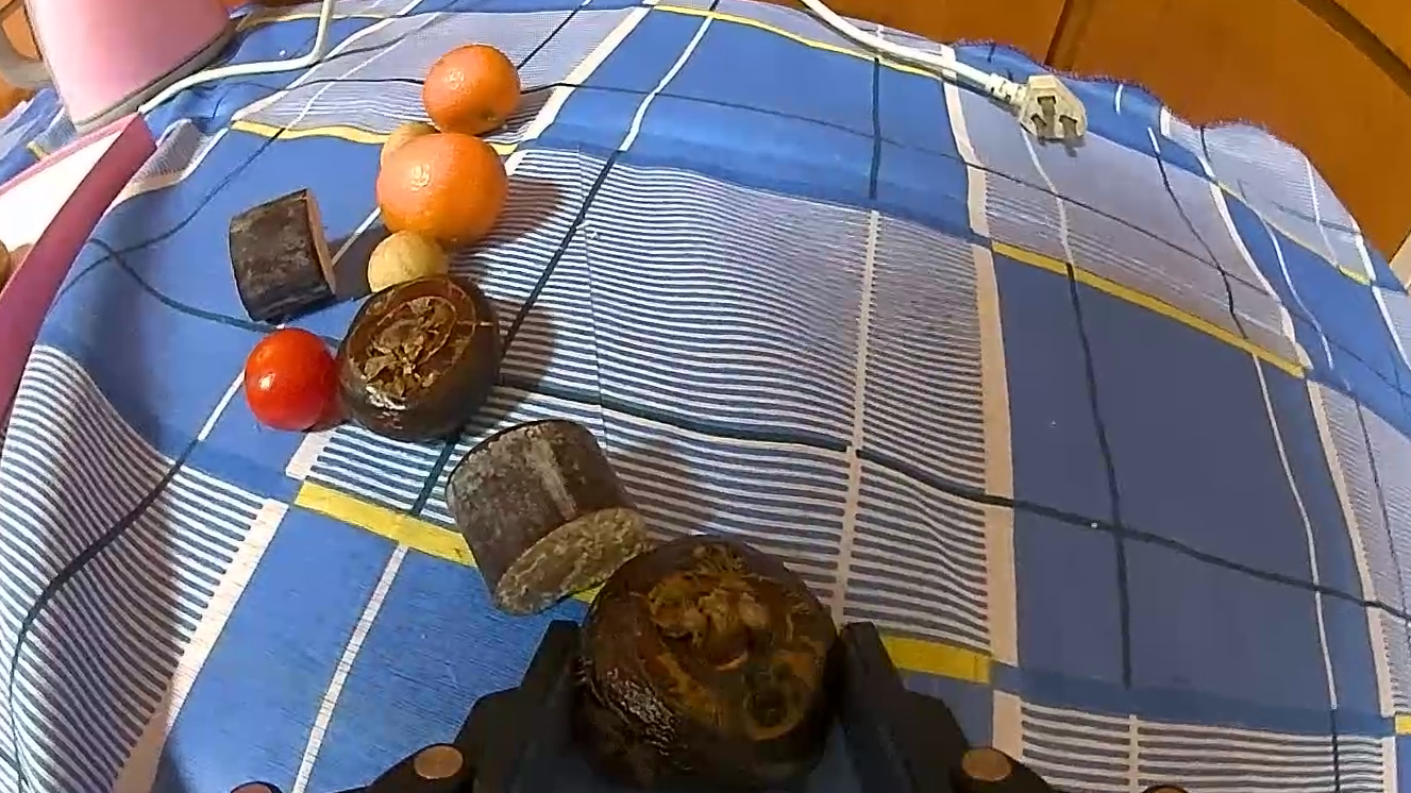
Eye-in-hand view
Numbering the items starting from the image's left edge, which gets number 1, the dark brown round fruit @ (x=703, y=659) or the small red tomato @ (x=289, y=367)?
the small red tomato
If a caption for this image read 'the small red tomato @ (x=289, y=367) is on the left, the dark brown round fruit @ (x=703, y=659) is on the right', would the caption contain an error?
no
If the goal is to get the blue checked cloth @ (x=1158, y=486) nearer the photo's vertical midline, should I tap its right or left side?
right
After applying np.flipud to the image, which would appear lower, the small red tomato @ (x=289, y=367) or the dark brown round fruit @ (x=703, y=659)?
the small red tomato
In pixel coordinates where y counts downward from the top row, which of the small red tomato @ (x=289, y=367) or the dark brown round fruit @ (x=703, y=659) has the smaller y value?
the small red tomato
